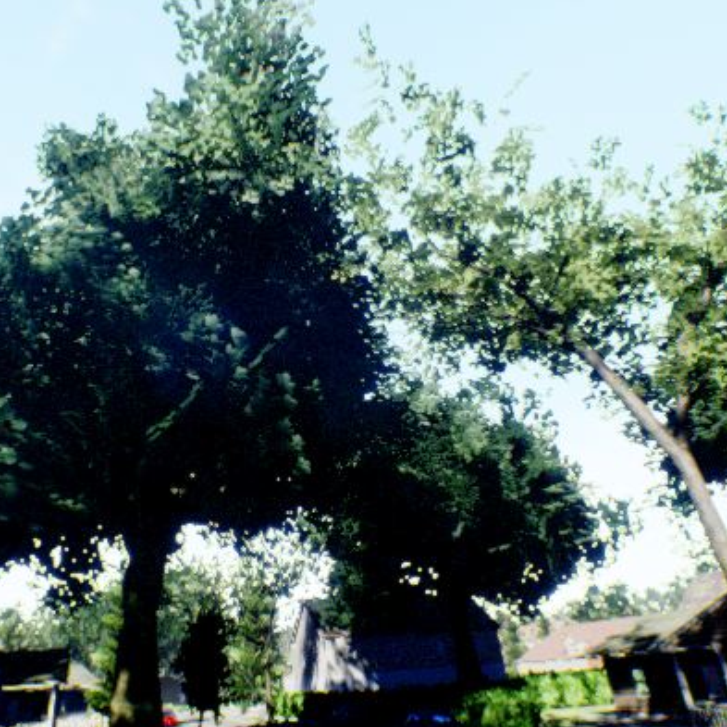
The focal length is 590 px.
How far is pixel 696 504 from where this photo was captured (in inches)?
751

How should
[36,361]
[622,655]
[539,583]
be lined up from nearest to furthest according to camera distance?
[36,361], [622,655], [539,583]

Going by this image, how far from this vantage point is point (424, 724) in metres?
28.6

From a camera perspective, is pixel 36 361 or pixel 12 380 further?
pixel 12 380

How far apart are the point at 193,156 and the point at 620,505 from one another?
50029 mm

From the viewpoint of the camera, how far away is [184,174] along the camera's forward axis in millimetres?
18547

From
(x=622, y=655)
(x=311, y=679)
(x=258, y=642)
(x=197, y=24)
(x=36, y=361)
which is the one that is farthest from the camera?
(x=258, y=642)

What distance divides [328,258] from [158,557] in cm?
1625

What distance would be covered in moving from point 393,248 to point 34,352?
15.2 metres

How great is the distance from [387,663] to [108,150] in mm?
54680

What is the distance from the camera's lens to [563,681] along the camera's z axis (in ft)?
162

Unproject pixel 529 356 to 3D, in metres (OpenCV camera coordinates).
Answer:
(5.50, -0.25, 21.23)

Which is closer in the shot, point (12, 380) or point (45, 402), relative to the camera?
point (45, 402)

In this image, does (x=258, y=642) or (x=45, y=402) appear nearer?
(x=45, y=402)

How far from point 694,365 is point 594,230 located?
5617 millimetres

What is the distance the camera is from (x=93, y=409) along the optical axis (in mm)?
22072

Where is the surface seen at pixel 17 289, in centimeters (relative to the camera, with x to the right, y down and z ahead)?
(-1217, -262, 1935)

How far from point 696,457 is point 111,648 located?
5671 cm

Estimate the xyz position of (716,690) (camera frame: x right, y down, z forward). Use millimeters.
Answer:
(23682, 22417, 43476)

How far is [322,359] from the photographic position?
32.4 m

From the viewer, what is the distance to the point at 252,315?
22280mm

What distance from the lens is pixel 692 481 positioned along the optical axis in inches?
761

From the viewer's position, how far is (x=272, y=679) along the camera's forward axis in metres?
71.0
